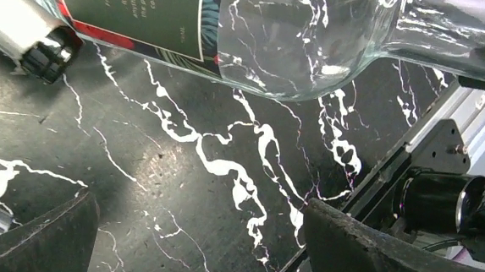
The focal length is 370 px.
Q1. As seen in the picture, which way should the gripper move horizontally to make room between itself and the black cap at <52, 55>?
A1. right

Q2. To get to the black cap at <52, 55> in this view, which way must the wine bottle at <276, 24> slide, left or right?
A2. left

